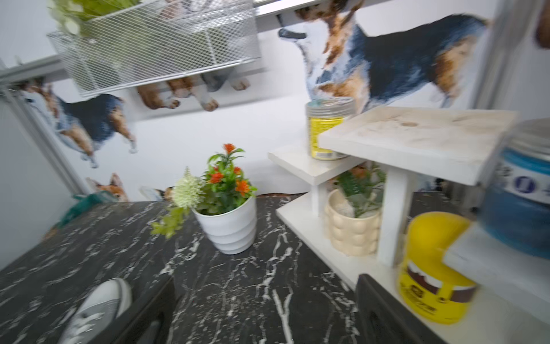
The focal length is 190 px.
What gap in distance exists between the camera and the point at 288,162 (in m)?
0.362

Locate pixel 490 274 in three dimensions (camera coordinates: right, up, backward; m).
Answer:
(0.170, -0.071, -0.146)

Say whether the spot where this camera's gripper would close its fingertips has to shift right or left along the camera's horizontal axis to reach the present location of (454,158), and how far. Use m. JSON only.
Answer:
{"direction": "right", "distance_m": 0.141}

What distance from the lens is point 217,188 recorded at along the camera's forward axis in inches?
15.25

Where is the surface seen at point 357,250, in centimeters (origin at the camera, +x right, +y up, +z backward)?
(15.6, -12.2, -33.0)

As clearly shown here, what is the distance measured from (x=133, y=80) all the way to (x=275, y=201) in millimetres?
438

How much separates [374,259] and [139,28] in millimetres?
600

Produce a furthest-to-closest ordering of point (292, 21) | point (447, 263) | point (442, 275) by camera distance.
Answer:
point (292, 21) → point (442, 275) → point (447, 263)

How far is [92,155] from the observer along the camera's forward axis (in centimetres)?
68.5

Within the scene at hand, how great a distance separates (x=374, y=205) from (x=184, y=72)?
16.96 inches

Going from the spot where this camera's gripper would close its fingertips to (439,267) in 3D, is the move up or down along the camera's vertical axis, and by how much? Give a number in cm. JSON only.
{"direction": "down", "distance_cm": 4.1}

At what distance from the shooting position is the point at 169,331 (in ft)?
0.284

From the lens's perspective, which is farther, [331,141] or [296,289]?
[296,289]

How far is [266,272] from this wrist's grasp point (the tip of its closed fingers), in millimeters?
299

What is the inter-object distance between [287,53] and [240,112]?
0.590ft

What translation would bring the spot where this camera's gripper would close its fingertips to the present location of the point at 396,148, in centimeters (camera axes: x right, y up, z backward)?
(11.8, 7.4, -8.8)

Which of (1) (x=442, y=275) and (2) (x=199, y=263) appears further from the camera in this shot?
(2) (x=199, y=263)

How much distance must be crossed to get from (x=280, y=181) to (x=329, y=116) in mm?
312

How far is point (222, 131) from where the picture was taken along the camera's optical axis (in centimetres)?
55.9

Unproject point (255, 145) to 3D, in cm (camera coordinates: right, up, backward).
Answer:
(-3.4, 7.7, -55.6)

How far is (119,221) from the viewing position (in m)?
0.611

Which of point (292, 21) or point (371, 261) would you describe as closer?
point (371, 261)

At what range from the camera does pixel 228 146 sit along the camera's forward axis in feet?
1.292

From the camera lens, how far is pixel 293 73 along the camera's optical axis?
449 mm

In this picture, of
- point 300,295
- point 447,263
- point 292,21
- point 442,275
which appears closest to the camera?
point 447,263

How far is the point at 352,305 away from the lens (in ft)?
0.959

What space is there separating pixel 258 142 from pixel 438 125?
0.403 m
